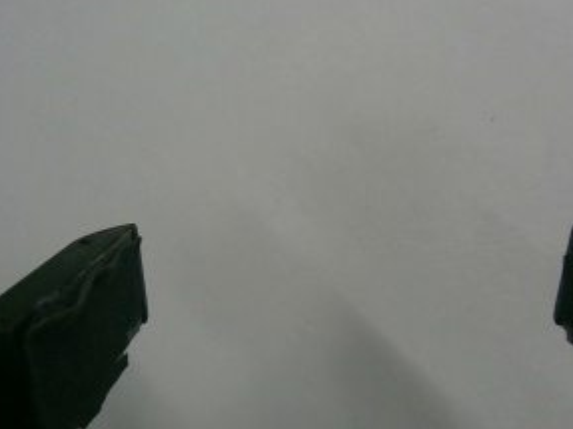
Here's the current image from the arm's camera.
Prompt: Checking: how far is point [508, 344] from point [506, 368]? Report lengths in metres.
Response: 0.01

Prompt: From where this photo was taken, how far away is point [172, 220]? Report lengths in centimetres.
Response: 19

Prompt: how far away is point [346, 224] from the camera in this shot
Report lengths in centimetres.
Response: 18

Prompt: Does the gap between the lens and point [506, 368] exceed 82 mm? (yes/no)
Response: yes

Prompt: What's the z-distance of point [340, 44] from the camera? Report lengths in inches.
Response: 9

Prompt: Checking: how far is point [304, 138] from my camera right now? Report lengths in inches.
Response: 8

